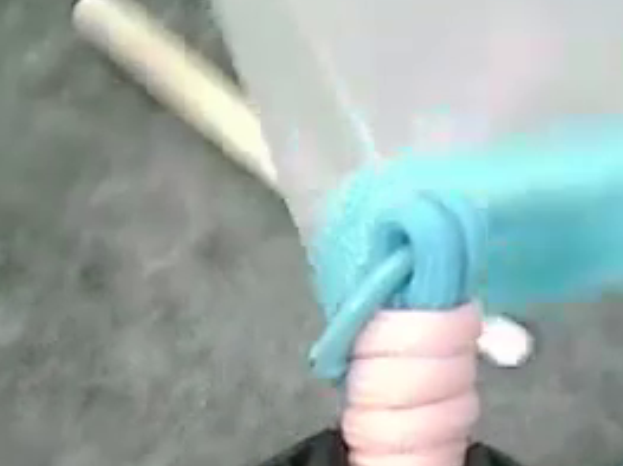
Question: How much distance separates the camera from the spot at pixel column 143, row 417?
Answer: 27.9 centimetres

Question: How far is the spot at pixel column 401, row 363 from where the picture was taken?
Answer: 12.7 centimetres

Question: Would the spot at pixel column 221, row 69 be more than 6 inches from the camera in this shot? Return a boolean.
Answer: true

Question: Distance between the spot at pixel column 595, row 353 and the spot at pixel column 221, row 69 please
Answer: 12.5 centimetres

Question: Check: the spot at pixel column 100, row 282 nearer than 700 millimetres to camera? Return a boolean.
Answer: true

